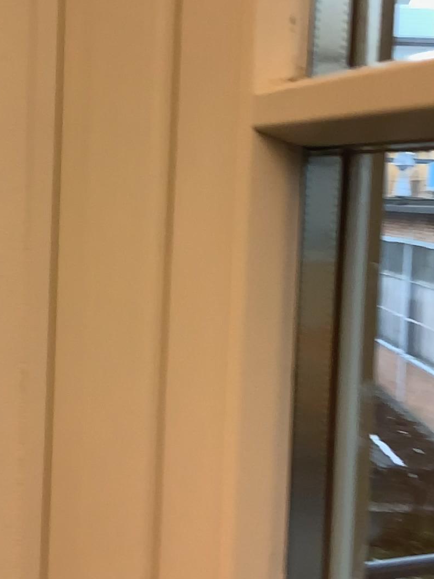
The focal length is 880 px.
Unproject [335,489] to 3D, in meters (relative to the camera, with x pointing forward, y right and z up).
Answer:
(0.45, 0.06, -0.10)

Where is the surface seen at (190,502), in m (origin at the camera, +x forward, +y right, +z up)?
(0.46, -0.01, -0.11)

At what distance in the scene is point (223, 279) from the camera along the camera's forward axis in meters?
0.43

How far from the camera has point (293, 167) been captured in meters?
0.40

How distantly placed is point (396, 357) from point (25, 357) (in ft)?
1.08

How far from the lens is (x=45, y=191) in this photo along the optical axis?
2.00ft

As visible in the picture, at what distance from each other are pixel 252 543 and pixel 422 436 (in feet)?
1.35

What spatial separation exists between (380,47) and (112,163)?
170 mm

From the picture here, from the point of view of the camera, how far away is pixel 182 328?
47 cm

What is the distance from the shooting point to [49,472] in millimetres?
623

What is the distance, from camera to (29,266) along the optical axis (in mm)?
614

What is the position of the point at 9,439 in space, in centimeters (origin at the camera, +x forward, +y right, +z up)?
(62, -15, -11)

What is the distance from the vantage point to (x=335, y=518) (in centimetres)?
45

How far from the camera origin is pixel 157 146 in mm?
483

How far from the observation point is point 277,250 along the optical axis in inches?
16.2
